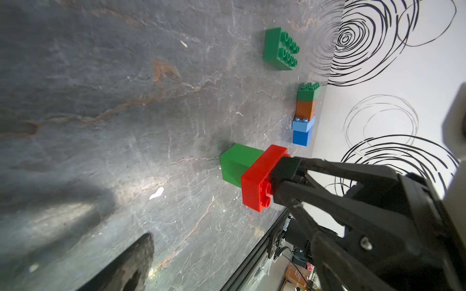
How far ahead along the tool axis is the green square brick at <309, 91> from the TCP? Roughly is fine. 11 inches
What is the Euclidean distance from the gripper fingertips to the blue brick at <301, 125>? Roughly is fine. 12 inches
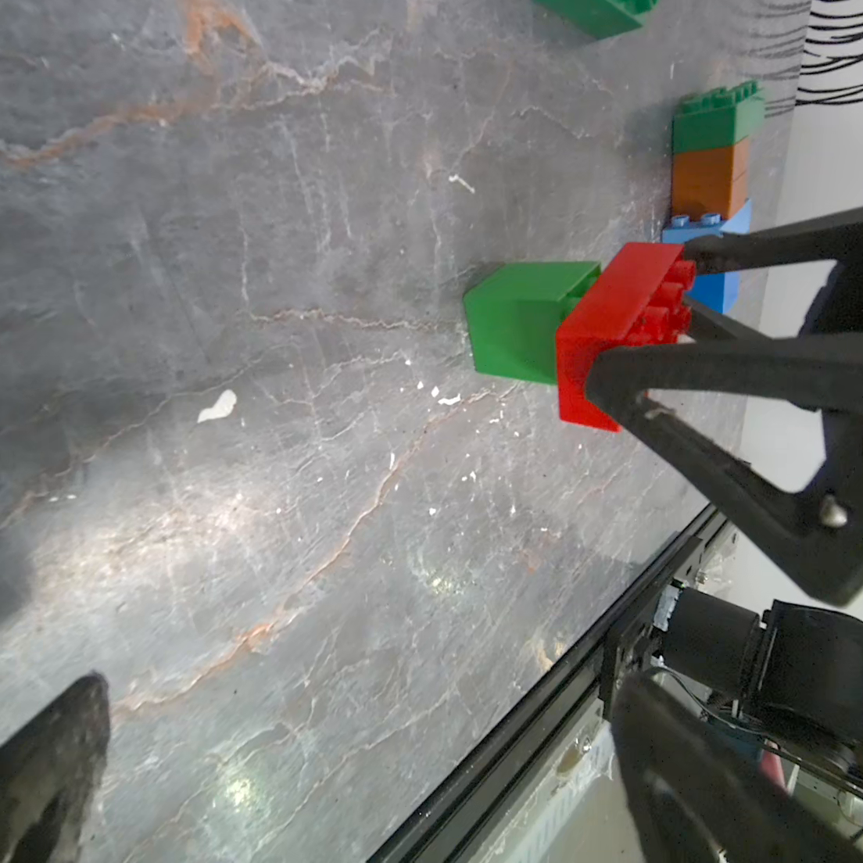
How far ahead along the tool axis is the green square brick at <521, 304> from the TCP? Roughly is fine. 5 inches
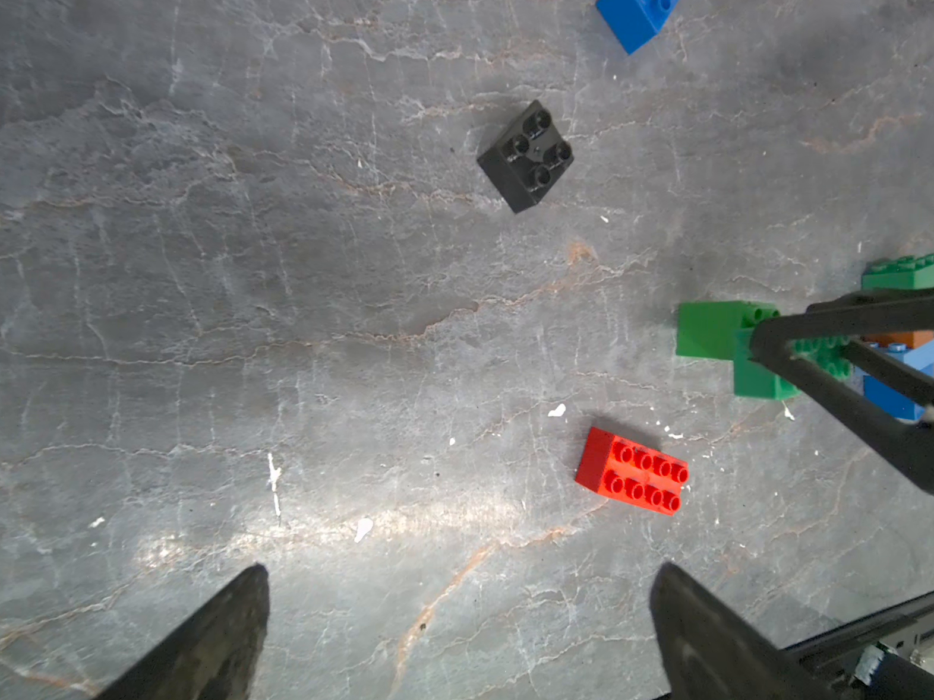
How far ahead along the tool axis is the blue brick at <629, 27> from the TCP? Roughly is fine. 8 inches
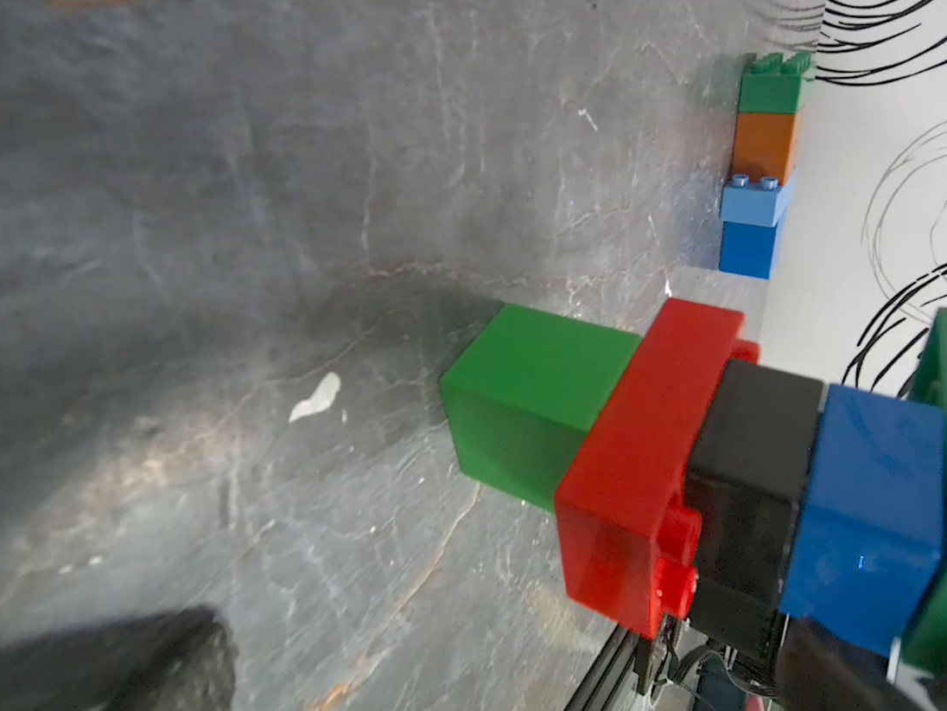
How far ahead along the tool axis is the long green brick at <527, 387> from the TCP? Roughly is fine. 2 inches
